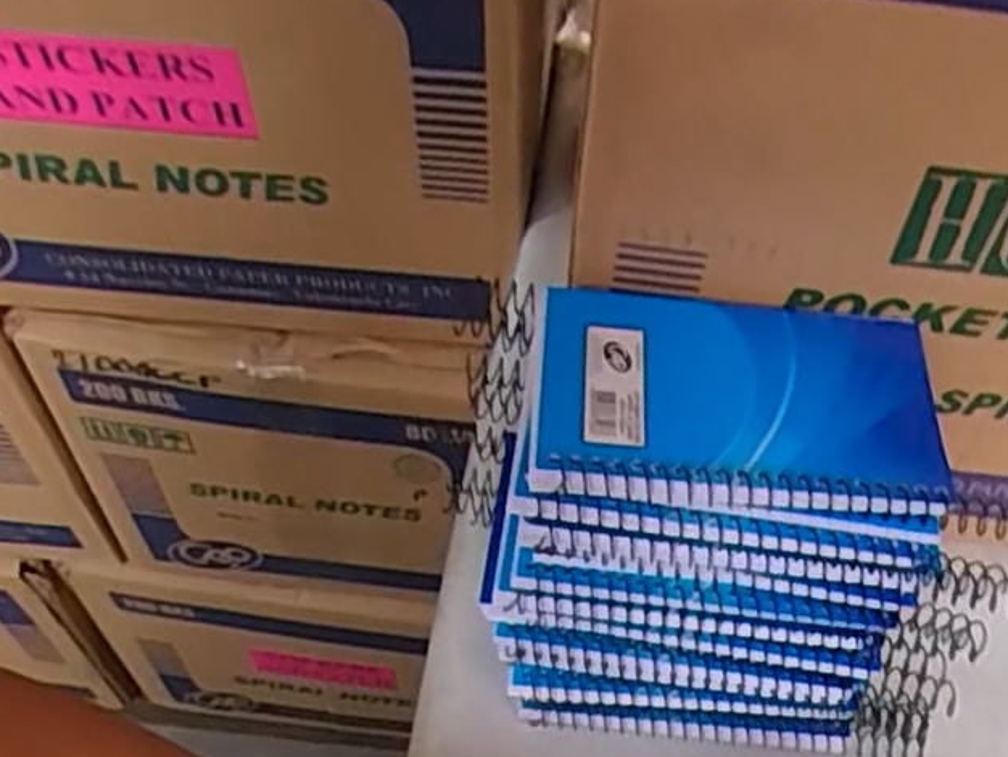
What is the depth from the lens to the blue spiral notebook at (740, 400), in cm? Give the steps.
Edge pixels: (529, 391), (943, 438)
Actual size across the view ≈ 13.6 cm
Size in pixels = √((943 − 529)² + (438 − 391)²) = 417 px
Focal length ≈ 1070 px
Depth = focal length × actual size / size in pixels = 1070 × 13.6 / 417 = 34.9 cm
